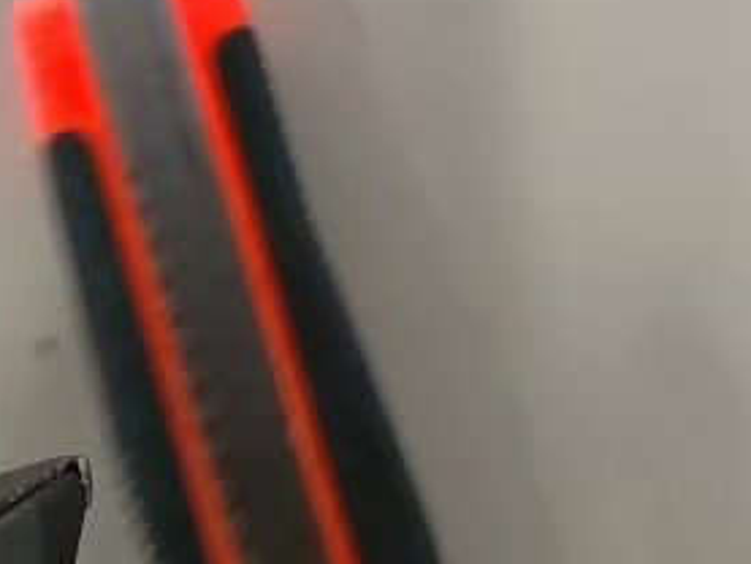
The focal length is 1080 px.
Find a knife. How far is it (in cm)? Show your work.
Pixel: (250, 497)
Edge pixels: (125, 469), (382, 414)
Apparent span = sqrt((382 - 125)^2 + (469 - 414)^2) = 263 px
Actual span: about 2.9 cm
Depth = focal length * actual span / apparent span = 1080 * 2.9 / 263 = 11.9 cm
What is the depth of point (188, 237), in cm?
12.0
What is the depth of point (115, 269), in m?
0.119
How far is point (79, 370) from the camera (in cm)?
12.6
